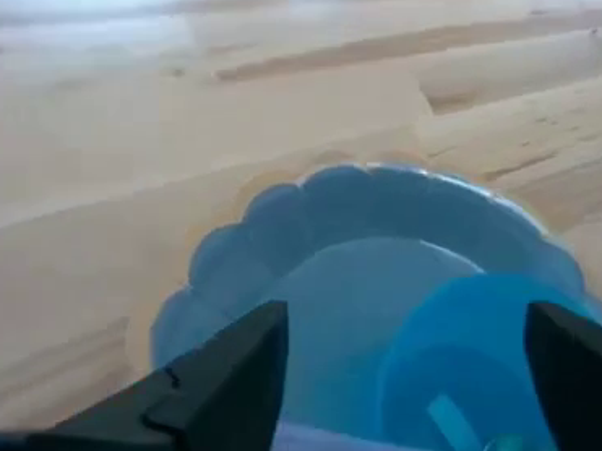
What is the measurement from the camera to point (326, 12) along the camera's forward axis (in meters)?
0.30

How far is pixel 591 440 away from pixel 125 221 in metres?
0.18

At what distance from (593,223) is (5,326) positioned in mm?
292

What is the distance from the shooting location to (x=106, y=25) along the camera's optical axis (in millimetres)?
252

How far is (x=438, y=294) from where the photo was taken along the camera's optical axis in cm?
22.0

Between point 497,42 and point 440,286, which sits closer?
point 440,286

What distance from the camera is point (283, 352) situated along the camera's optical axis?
99mm

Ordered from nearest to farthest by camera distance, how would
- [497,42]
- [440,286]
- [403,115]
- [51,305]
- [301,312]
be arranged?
[51,305], [301,312], [440,286], [403,115], [497,42]

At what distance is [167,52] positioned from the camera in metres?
0.26

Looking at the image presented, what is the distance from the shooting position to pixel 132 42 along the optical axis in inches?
9.90

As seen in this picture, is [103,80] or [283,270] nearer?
[283,270]

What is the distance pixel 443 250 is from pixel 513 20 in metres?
0.22

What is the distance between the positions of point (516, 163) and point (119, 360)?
0.23 m

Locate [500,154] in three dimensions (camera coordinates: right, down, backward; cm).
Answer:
(11.6, -4.1, -29.4)

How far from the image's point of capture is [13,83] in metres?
0.23

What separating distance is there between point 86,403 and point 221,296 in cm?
5.5

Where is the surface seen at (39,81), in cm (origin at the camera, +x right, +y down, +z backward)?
(-10.4, -5.8, -22.8)

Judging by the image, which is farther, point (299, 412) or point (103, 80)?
point (103, 80)

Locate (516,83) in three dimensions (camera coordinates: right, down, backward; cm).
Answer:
(14.2, -9.3, -33.1)

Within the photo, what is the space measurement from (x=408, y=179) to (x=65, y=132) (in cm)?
14.4

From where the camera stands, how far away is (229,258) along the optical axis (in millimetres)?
208

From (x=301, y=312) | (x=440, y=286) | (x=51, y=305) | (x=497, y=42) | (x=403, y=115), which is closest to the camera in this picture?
(x=51, y=305)

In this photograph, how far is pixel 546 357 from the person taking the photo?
91 millimetres
